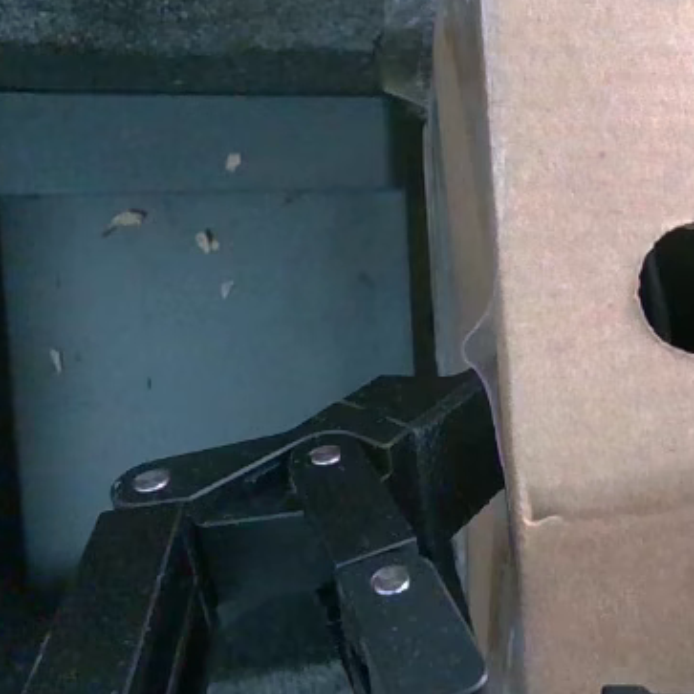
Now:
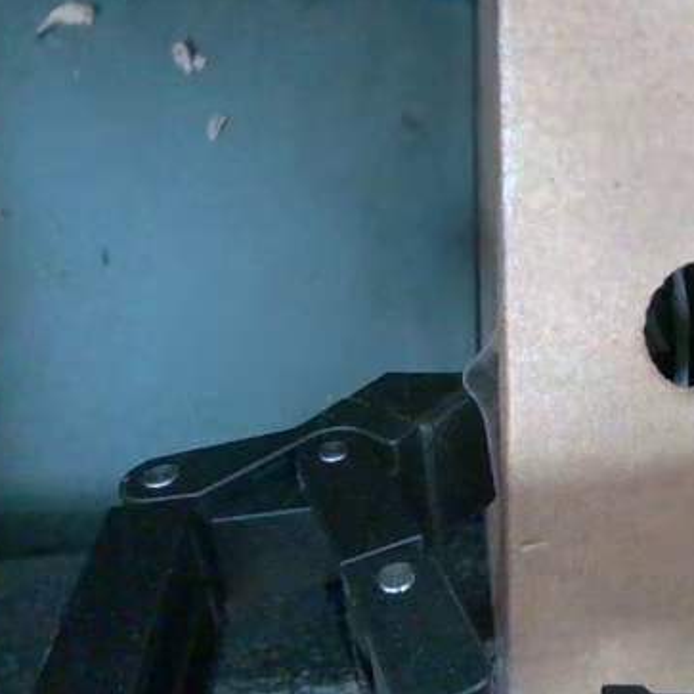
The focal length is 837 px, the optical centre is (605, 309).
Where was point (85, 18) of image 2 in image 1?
[136, 220]
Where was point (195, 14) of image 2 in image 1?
[212, 214]
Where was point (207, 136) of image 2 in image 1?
[221, 295]
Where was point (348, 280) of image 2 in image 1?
[321, 390]
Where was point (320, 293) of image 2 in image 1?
[301, 401]
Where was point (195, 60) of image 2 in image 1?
[212, 244]
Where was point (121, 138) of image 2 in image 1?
[160, 301]
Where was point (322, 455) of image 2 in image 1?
on the gripper
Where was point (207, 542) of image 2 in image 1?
on the gripper
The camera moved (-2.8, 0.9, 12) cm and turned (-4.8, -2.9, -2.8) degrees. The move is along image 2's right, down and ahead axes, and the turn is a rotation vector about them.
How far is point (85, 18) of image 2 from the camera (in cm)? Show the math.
Same point in image 1: (136, 220)
Lens distortion: too large to triangulate
Estimated depth ~ 24.7 cm
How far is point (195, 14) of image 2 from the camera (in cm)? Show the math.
Same point in image 1: (212, 214)
Lens distortion: small
Corrected for the turn = (212, 214) rotated by (4.8, 2.9, 2.8) degrees = (264, 127)
Parallax in y = 127 - 14 = 113 px
Pixels from centre = 127 - 309 = -182 px
Depth = (focal length * move down - pixels from centre * move ahead) / parallax = (837 * 0.9 - (-182) * 12) / 113 = (753.3 - (-2184)) / 113 = 2937.3 / 113 = 26.0 cm
